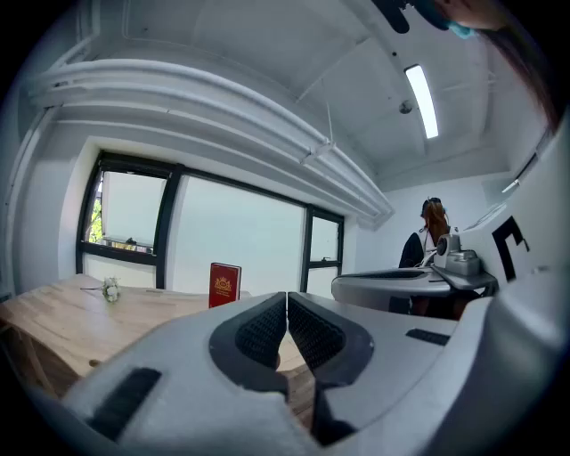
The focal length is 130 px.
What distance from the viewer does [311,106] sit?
5.429 ft

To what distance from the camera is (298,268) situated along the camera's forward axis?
1837mm

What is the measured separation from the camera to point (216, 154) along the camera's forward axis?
99.1 cm

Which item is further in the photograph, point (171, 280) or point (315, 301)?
point (171, 280)

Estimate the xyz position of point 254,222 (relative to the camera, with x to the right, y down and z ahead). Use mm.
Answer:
(-361, -55, 1524)

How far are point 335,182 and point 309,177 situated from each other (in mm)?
352

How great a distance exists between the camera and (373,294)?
0.265 feet

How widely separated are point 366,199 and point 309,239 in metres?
1.26

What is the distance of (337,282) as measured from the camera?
0.11 metres

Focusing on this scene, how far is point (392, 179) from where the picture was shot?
8.556 ft

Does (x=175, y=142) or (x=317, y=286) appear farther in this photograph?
(x=317, y=286)

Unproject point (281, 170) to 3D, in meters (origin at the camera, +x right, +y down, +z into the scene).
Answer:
(-0.039, -0.605, 1.371)

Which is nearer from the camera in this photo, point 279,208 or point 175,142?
point 175,142

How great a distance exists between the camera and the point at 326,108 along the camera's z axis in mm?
1671

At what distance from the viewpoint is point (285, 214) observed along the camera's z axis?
1.78 m

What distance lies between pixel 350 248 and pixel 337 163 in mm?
1607

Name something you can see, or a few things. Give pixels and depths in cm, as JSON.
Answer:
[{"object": "red book", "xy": [223, 283], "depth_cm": 64.0}]

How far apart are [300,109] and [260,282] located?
2.44 meters
